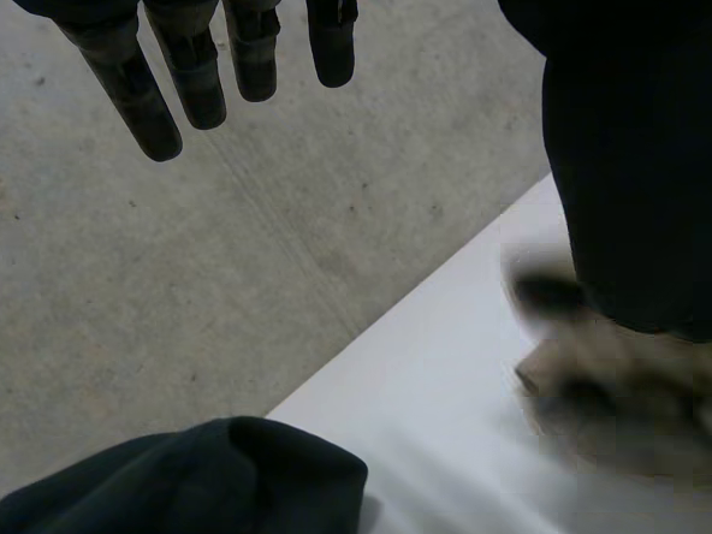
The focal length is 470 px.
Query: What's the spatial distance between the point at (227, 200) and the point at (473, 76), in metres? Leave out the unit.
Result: 0.44
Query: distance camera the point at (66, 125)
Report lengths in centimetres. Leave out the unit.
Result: 55
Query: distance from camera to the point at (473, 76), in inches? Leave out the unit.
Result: 30
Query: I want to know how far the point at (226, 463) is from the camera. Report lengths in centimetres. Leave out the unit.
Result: 26
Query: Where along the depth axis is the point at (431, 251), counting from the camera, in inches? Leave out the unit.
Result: 29
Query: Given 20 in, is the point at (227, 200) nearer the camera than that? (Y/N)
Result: N
